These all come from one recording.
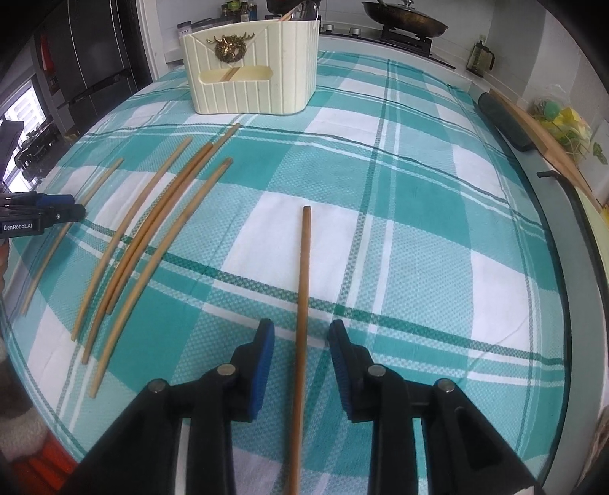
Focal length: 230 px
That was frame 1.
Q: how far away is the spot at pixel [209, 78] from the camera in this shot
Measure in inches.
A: Depth: 8 inches.
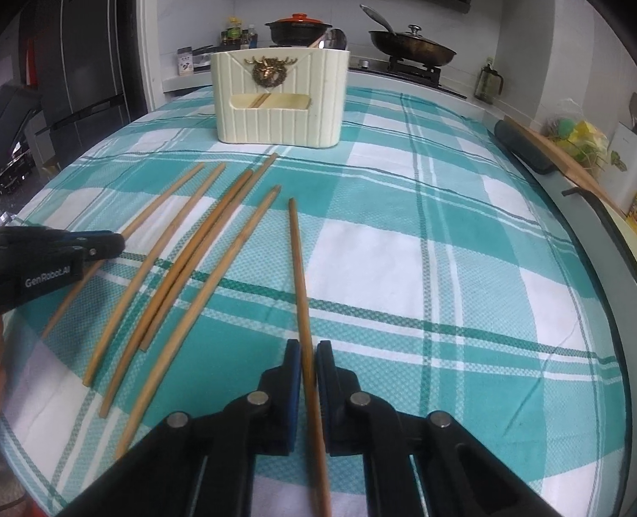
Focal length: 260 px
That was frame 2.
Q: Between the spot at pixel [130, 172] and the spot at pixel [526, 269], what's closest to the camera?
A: The closer one is the spot at pixel [526, 269].
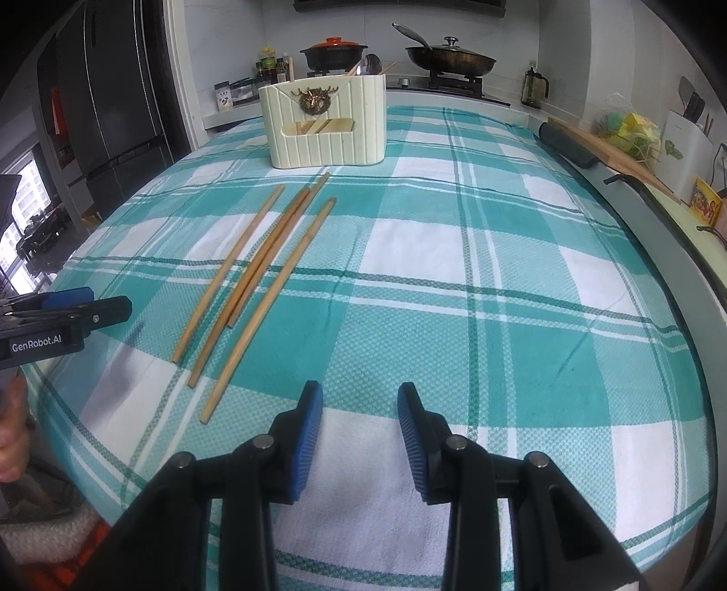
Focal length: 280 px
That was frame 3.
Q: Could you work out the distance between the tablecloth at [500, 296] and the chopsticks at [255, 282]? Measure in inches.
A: roughly 7 inches
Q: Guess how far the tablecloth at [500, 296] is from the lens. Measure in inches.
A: Roughly 7 inches from the viewpoint.
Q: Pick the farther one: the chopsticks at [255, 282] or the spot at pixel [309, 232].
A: The spot at pixel [309, 232], it's more distant.
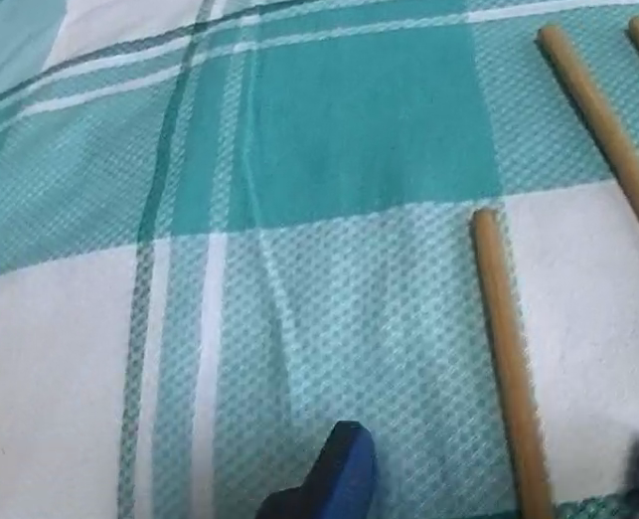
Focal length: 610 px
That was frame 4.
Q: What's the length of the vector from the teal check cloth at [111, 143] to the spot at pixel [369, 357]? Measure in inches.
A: 5 inches
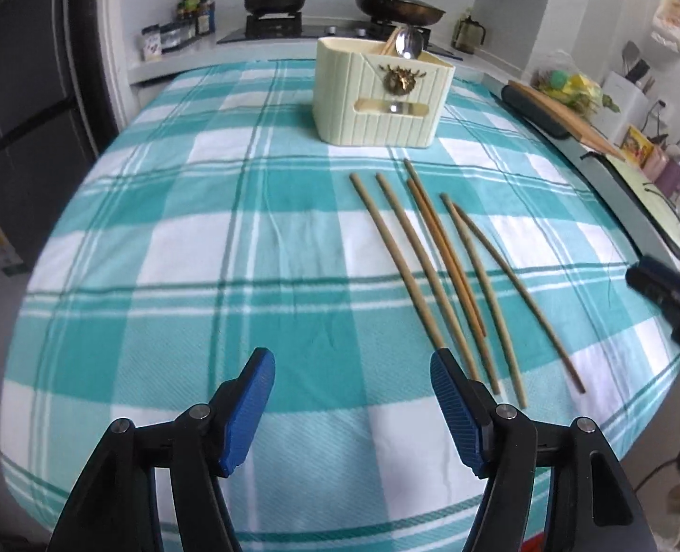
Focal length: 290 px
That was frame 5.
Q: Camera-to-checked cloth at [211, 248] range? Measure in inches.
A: That's 9 inches.
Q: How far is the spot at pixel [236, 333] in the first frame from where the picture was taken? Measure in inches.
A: Somewhere near 5 inches.
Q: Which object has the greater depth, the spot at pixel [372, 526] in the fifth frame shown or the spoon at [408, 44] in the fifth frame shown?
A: The more distant is the spoon at [408, 44] in the fifth frame shown.
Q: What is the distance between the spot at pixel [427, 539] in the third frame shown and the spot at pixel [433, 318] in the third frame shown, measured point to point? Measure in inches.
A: Roughly 5 inches in a straight line.
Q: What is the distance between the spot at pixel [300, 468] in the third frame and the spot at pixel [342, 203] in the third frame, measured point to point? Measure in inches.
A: Approximately 9 inches.
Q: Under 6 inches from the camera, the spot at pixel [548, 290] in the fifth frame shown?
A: No.
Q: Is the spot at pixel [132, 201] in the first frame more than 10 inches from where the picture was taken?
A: No.
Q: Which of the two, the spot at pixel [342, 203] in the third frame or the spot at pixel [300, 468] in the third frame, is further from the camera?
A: The spot at pixel [342, 203] in the third frame is farther.
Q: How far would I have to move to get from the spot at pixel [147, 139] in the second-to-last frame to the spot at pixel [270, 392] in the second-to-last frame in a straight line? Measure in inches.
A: ~4 inches
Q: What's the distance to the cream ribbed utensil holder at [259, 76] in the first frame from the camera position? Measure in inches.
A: That's 8 inches.
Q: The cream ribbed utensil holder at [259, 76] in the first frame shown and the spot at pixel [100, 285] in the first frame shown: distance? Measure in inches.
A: approx 10 inches
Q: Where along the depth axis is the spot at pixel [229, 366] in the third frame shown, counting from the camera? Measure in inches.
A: The camera is 6 inches from the spot at pixel [229, 366] in the third frame shown.
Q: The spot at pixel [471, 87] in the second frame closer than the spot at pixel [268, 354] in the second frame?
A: No.
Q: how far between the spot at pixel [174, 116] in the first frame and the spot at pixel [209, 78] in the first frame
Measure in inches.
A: My estimate is 4 inches.
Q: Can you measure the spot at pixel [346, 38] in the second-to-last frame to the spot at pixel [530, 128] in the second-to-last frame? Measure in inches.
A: Best guess: 3 inches.
